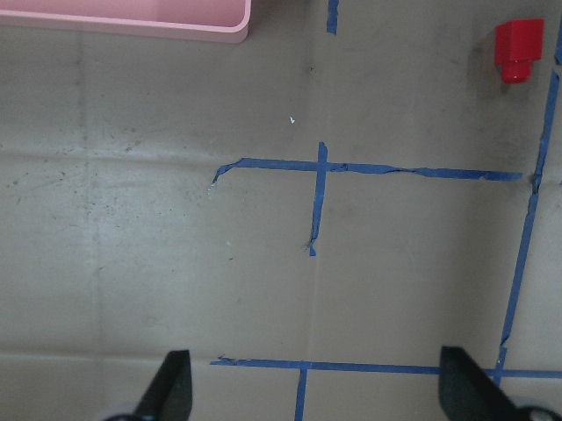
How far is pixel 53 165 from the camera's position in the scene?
1.418 ft

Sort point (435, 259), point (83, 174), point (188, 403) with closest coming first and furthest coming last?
point (188, 403), point (83, 174), point (435, 259)

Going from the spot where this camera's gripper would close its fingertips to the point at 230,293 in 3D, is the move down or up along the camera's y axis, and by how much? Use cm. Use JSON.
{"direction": "down", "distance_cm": 3.9}

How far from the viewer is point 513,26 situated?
38.5 centimetres

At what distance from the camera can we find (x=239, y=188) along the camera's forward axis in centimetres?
44.3

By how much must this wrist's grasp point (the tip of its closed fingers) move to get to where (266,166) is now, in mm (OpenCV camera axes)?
(-32, -105, 278)

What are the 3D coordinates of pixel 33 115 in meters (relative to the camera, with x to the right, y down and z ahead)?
(-0.263, -0.096, 0.421)

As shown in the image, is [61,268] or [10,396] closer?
[61,268]

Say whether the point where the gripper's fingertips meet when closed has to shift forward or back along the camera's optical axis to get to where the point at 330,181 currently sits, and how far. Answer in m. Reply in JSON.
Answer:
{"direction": "forward", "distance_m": 0.283}

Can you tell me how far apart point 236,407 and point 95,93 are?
15.71 inches

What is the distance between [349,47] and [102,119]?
266mm

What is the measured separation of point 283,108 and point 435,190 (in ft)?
0.624

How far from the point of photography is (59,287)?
0.463 m

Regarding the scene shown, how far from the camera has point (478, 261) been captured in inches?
18.37

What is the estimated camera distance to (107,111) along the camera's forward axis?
1.384 feet

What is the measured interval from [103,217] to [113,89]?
13.8cm

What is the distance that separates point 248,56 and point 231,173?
4.78 inches

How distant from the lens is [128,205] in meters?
0.444

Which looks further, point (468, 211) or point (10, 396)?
point (10, 396)

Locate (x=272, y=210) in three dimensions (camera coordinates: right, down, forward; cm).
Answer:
(-1.5, 0.4, 44.9)

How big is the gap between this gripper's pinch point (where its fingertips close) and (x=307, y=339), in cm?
33.9

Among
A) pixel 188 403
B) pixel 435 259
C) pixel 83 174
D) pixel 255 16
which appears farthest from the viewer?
pixel 435 259

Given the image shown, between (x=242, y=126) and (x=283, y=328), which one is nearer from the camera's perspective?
(x=242, y=126)

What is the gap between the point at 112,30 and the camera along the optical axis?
0.376 meters

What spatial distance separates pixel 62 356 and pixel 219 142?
32.0cm

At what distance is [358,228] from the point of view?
45.5 cm

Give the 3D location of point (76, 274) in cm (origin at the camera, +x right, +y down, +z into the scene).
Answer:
(-23.7, 7.5, 46.0)
